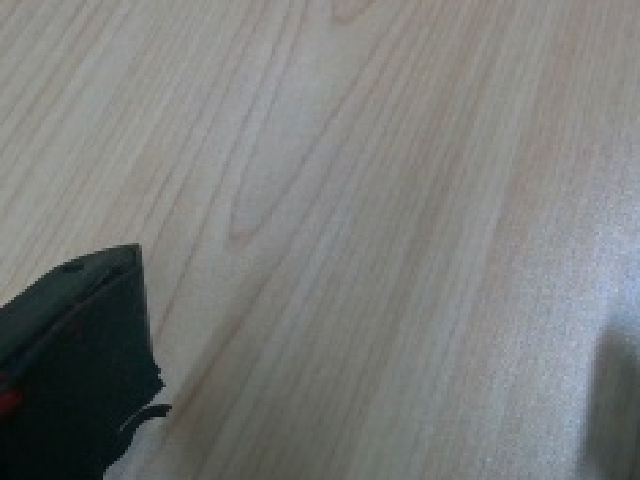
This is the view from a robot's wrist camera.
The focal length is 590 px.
camera-to-spot at pixel <216, 42> distance: 14.1 centimetres.
Distance (the spot at pixel <235, 437>, the spot at pixel <216, 42>): 9.0 centimetres.
depth at the spot at pixel <543, 15>: 13.6 centimetres.
further back: the spot at pixel <44, 222> or the spot at pixel <235, 437>: The spot at pixel <44, 222>.
the spot at pixel <211, 118> depth value: 13.2 centimetres.
the spot at pixel <567, 377> distance from viewpoint: 10.1 centimetres.
depth at the spot at pixel <349, 282>: 11.2 centimetres.
